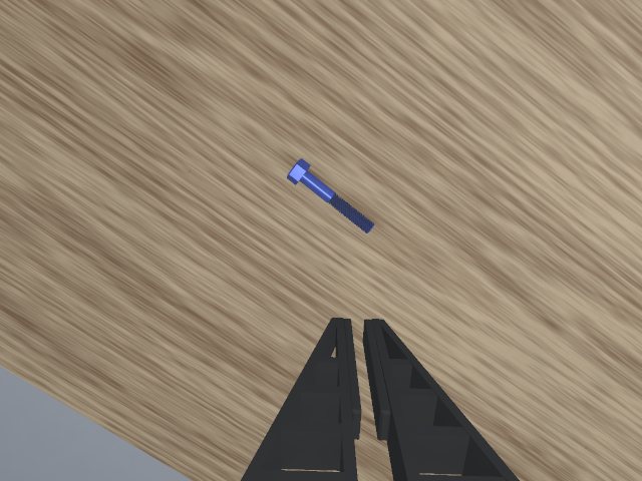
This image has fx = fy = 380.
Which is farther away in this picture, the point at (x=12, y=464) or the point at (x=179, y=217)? the point at (x=12, y=464)
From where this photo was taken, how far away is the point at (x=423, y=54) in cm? 20.5cm
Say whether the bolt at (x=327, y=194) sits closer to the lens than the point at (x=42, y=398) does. yes
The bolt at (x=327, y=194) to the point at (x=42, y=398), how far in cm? 124.8cm
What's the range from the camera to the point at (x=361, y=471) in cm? 27.7cm
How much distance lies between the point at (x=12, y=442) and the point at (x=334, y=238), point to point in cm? 139.7cm
